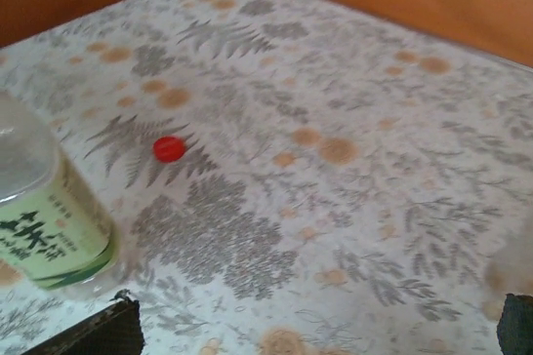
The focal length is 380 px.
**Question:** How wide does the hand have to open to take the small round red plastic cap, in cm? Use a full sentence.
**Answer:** For the small round red plastic cap, the width is 3 cm.

